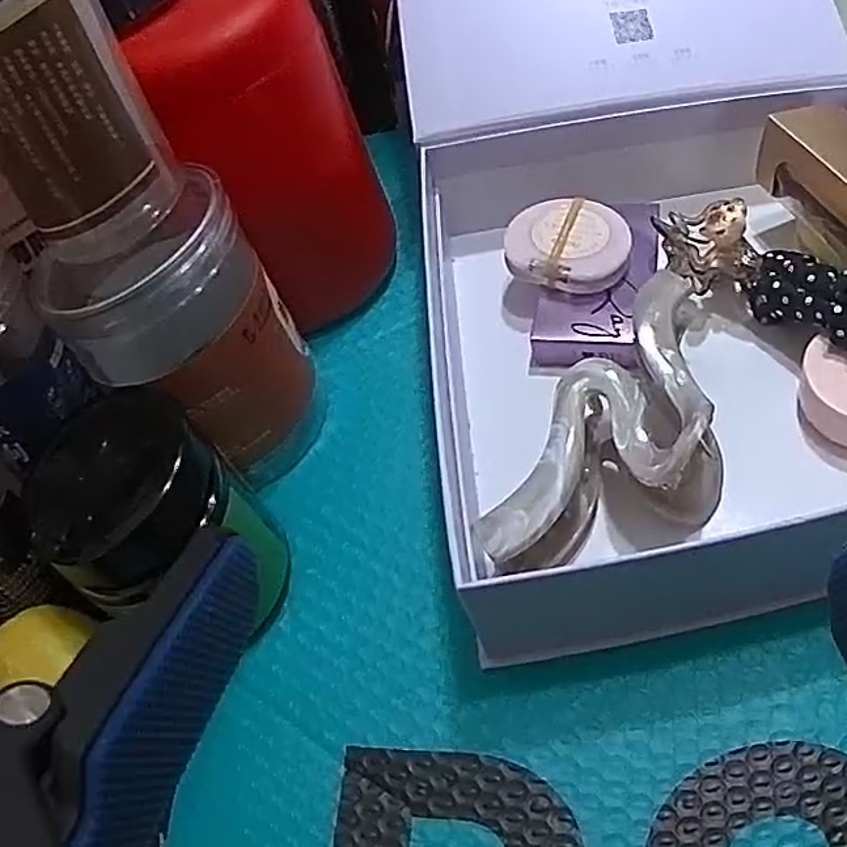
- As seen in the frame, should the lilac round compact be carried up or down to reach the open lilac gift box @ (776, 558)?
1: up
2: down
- 2
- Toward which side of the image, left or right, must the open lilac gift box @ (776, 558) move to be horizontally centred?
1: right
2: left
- 2
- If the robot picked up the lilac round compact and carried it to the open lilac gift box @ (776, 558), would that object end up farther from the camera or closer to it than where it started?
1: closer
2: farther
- 1
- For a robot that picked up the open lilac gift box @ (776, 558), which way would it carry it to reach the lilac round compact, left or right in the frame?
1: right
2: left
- 2
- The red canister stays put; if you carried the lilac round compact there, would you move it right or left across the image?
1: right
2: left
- 2
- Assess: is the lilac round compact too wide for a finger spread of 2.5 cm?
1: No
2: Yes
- 2
